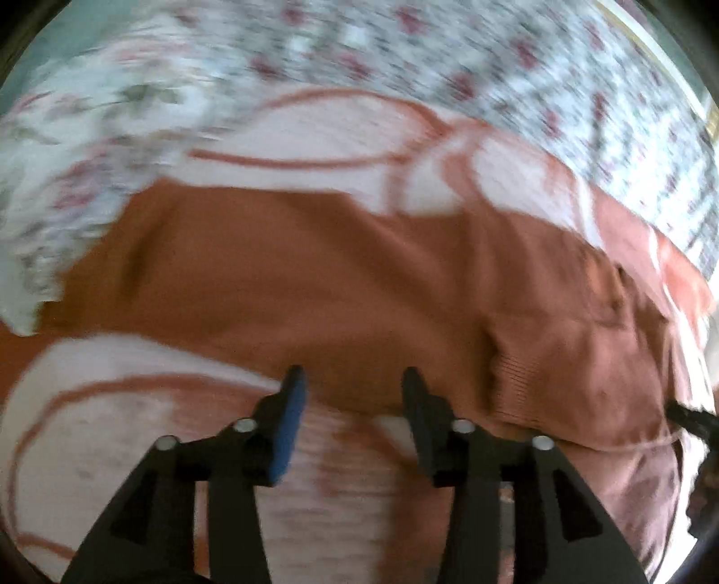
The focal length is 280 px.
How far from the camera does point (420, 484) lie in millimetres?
147

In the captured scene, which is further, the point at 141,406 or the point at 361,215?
the point at 361,215

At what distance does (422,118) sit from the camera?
0.937ft

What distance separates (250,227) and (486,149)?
30.0cm

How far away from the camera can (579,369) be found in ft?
0.559

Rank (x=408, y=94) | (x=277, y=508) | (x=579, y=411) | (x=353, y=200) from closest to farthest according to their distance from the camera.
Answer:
(x=277, y=508) → (x=579, y=411) → (x=353, y=200) → (x=408, y=94)

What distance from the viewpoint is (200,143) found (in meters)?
0.258

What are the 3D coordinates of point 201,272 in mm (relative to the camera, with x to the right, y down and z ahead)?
(-124, -21, 198)

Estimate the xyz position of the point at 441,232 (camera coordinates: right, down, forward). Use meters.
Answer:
(0.080, -0.063, 0.248)

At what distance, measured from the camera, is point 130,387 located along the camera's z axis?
14.2cm

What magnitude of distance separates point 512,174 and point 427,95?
152 millimetres

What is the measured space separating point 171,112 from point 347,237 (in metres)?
0.263

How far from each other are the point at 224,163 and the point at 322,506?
0.321m

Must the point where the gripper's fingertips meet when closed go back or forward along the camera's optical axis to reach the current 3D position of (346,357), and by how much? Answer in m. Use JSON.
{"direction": "forward", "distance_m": 0.051}

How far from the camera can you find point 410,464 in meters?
0.154

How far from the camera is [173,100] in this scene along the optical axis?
0.204 m

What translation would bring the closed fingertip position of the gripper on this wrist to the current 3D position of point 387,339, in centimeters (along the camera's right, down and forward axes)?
(2.2, -0.8, 5.6)

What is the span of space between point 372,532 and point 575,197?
0.479 meters

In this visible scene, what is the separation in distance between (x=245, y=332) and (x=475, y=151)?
33.1cm

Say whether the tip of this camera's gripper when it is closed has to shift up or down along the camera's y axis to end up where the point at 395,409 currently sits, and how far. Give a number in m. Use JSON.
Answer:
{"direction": "down", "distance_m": 0.037}

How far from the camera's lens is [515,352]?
0.185 metres

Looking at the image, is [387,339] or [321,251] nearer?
[387,339]

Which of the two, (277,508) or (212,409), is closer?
(277,508)

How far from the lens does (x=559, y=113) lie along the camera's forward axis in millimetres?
234

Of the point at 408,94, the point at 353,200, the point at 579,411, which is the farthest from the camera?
the point at 408,94

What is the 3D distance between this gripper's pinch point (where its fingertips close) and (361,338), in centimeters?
5.6

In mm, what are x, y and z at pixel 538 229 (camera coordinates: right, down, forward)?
(209, -80, 261)
